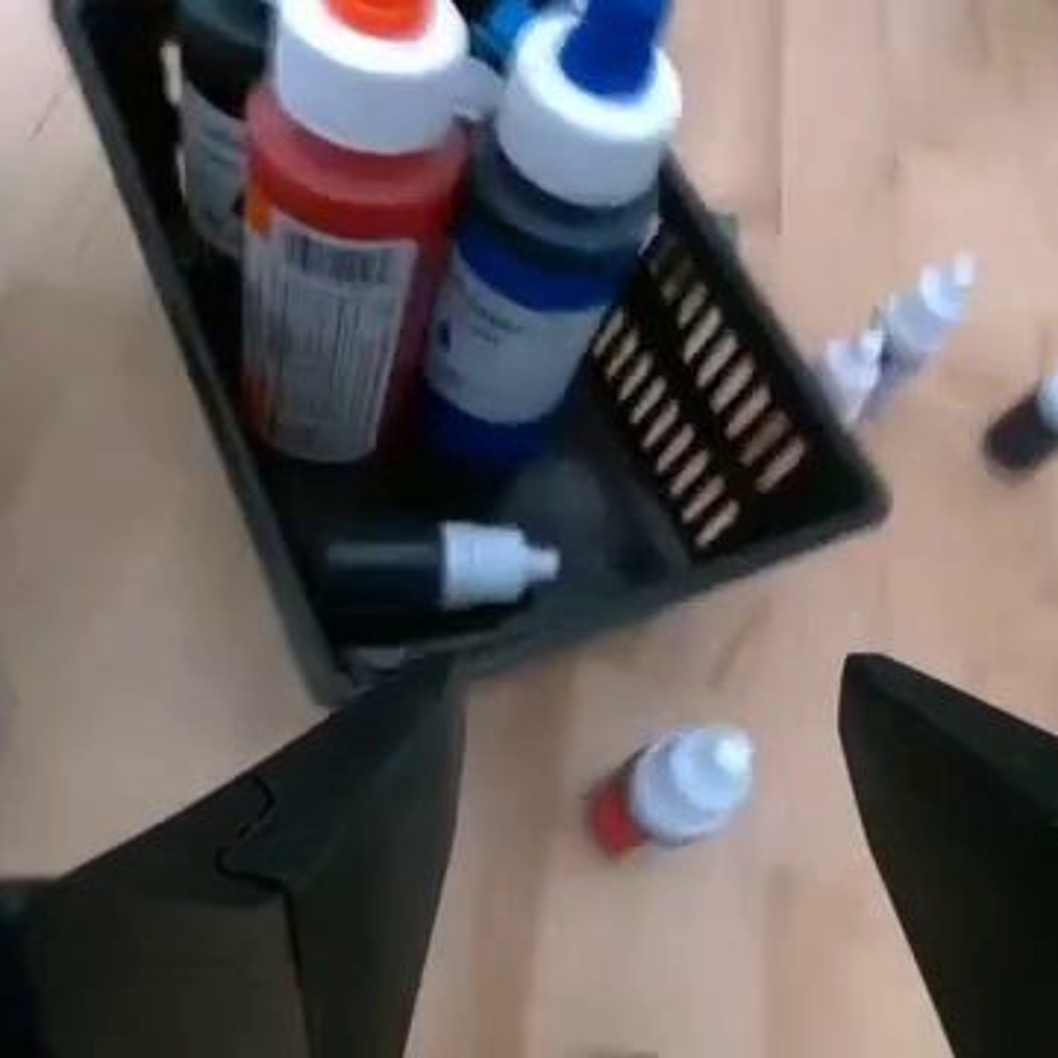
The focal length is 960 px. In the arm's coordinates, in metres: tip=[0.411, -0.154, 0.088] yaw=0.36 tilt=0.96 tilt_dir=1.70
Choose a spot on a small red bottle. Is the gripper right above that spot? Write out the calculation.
Small red bottle: at (674, 786)
Spot straight below the gripper: (476, 880)
Offset right in the picture: about 0.023 m
Offset up in the picture: about 0.008 m
Picture right, in the arm's axes = (cos(yaw), sin(yaw)) = (cos(0.36), sin(0.36)) = (0.936, 0.352)
Picture up, in the arm's axes = (-sin(yaw), cos(yaw)) = (-0.352, 0.936)
Move = offset right * picture right + offset up * picture up = 0.023 * (0.936, 0.352) + 0.008 * (-0.352, 0.936) = (0.019, 0.016) m
Goal = tip + move = (0.411, -0.154) + (0.019, 0.016) = (0.430, -0.138) m
Length of the move = sqrt(0.019^2 + 0.016^2) = 0.025 m
Lined up (within 0.02 m)? 0.025 >= 0.02, so no
